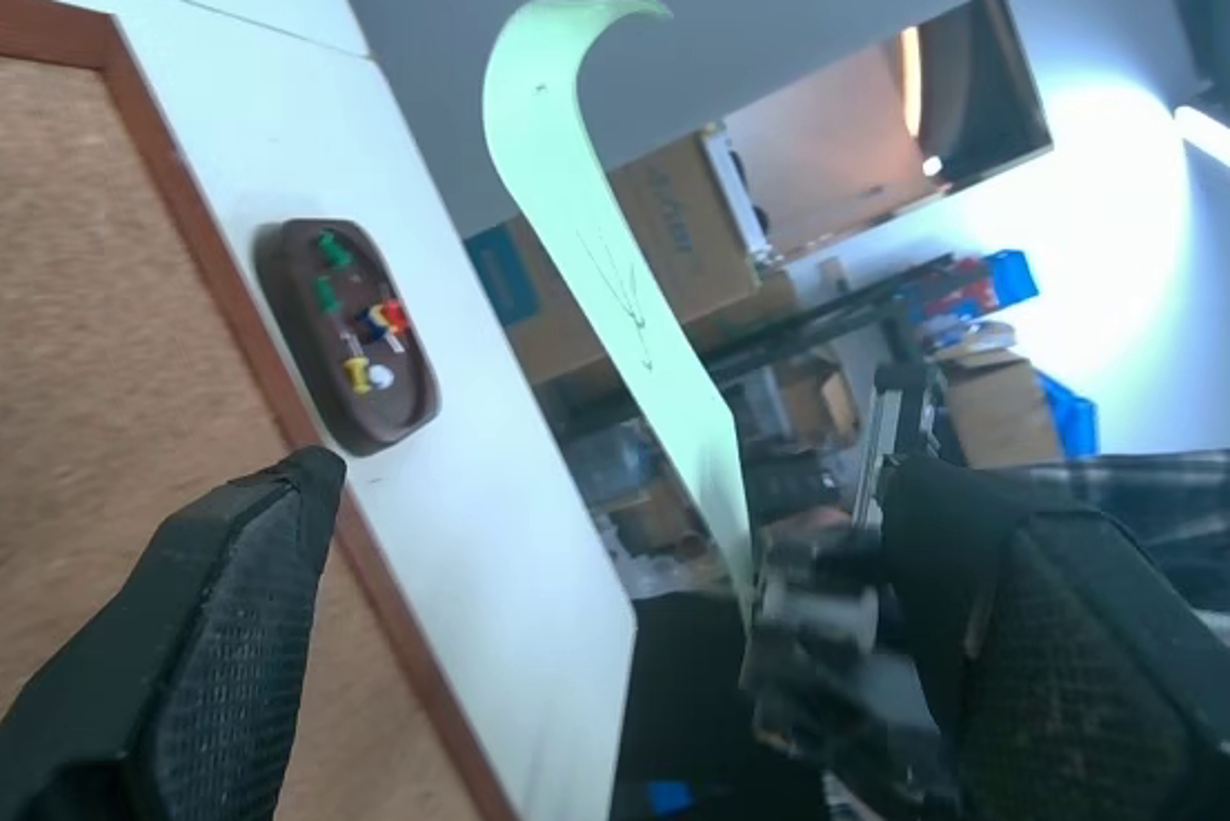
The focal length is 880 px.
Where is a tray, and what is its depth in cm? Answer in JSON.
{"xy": [281, 256], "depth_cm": 30.9}
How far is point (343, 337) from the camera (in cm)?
32.3
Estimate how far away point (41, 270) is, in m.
0.193
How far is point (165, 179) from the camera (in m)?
0.249
